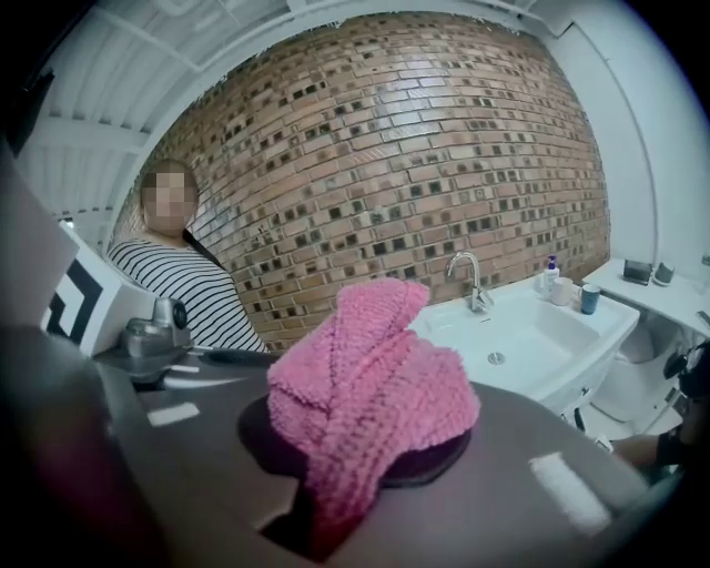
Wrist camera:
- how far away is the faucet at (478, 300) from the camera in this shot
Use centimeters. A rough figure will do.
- around 56 cm
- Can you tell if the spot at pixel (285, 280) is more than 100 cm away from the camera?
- nope
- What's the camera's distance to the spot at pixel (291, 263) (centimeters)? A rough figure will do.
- around 70 cm
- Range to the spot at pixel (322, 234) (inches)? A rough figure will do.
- around 26 in
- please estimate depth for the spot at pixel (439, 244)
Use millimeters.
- around 605 mm
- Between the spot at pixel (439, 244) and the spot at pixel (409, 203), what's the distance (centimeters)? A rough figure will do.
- around 20 cm
